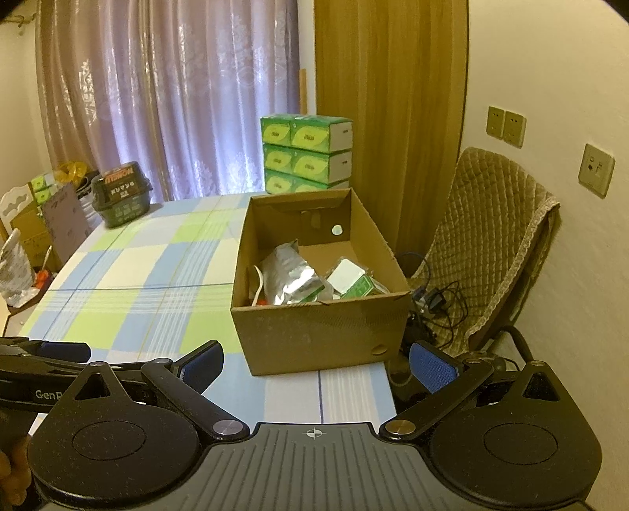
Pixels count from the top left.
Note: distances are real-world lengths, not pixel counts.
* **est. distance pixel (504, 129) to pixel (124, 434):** 36 inches
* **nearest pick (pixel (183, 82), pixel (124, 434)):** pixel (124, 434)
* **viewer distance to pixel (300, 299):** 15 inches
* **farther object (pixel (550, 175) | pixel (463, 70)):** pixel (463, 70)
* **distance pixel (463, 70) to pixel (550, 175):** 19 inches
